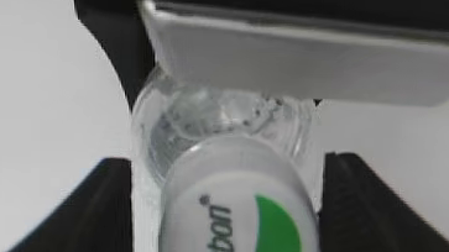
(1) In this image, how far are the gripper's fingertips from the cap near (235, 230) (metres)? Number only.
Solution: 0.009
